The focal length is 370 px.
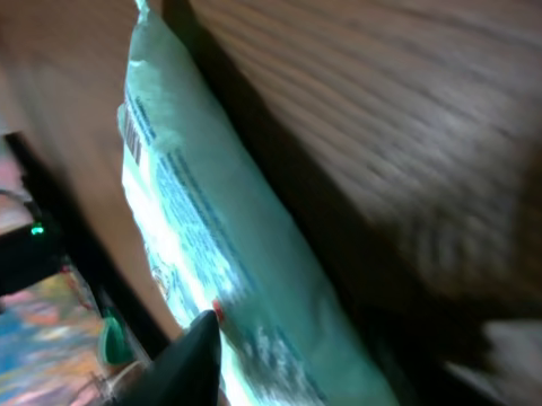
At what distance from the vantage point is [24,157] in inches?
18.86

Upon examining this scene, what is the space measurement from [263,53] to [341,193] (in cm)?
3.6

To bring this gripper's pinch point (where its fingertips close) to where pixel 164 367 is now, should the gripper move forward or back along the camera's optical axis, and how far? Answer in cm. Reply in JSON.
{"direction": "back", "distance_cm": 3.1}

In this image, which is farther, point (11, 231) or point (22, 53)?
point (11, 231)

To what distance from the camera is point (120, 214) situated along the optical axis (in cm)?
25.1

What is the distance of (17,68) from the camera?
330 millimetres

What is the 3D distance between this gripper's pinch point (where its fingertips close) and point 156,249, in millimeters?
58

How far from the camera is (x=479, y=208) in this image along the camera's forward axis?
0.191ft

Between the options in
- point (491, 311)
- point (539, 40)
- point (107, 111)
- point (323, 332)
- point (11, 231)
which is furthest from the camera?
point (11, 231)

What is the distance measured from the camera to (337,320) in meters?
0.087

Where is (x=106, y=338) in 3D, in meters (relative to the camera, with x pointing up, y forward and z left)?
(-0.126, 0.347, 0.152)

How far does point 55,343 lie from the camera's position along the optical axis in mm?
1314

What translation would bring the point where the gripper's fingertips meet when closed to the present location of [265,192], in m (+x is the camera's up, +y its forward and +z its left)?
(0.037, 0.002, 0.006)

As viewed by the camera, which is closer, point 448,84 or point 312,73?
point 448,84

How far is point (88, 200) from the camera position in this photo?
12.49 inches

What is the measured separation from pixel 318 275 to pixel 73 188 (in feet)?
1.067

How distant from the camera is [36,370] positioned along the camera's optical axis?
132.1cm

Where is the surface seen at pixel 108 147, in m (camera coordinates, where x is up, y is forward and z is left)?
(0.031, 0.208, 0.090)

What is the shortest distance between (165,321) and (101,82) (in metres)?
0.180

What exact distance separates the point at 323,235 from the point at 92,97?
16.3 cm

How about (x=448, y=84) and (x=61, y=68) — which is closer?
(x=448, y=84)

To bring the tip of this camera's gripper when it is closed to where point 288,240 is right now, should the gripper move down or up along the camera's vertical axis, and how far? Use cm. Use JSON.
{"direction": "up", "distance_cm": 2.5}

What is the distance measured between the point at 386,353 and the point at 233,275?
3.9 centimetres

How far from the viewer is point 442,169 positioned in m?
0.061

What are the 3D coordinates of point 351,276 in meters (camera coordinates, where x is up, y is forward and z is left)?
(-0.018, 0.090, -0.020)

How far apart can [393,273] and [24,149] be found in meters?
0.541

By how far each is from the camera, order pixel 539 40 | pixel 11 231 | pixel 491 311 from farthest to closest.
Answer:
pixel 11 231, pixel 491 311, pixel 539 40
